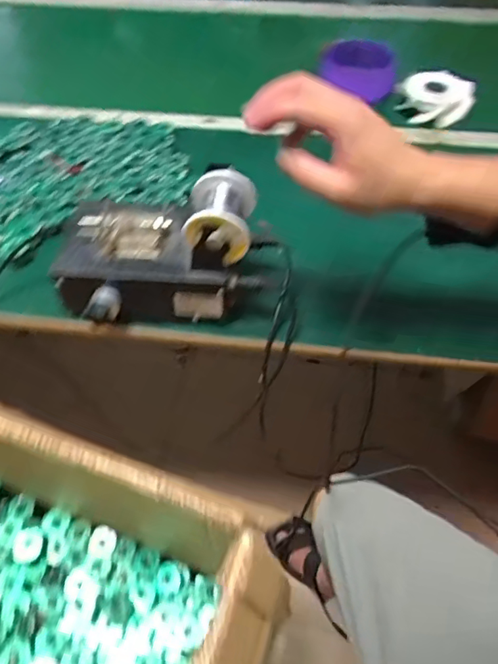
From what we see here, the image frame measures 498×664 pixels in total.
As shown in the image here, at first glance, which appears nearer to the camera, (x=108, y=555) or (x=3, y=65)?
(x=108, y=555)

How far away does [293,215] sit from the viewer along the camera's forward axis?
2.541 feet

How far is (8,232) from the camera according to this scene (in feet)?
2.167

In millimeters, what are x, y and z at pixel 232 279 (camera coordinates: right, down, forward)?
(-17, -55, 547)

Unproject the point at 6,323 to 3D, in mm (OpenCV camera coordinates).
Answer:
(-276, -10, 596)

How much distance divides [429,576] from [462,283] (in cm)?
34.4

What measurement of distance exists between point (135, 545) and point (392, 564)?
312mm

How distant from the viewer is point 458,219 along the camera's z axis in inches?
17.73

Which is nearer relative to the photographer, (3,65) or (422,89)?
(422,89)

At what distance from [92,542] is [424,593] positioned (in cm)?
39.9

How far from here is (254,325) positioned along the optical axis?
592 millimetres

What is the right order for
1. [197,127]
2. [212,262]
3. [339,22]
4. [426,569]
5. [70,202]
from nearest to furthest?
[212,262] → [426,569] → [70,202] → [197,127] → [339,22]

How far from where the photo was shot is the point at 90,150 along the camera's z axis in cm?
76.5

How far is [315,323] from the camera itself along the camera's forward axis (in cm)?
61.4

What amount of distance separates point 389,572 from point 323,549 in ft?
0.261

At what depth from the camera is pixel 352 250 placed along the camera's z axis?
26.16 inches

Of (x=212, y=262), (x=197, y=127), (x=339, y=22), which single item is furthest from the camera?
(x=339, y=22)

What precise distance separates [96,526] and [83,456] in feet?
0.890

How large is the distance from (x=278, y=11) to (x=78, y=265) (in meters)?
0.989

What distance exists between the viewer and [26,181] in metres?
0.724

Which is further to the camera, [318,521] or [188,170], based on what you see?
[188,170]

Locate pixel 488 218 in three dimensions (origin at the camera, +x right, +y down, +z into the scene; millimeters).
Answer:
(205, -97, 450)

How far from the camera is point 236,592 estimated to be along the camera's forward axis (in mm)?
380
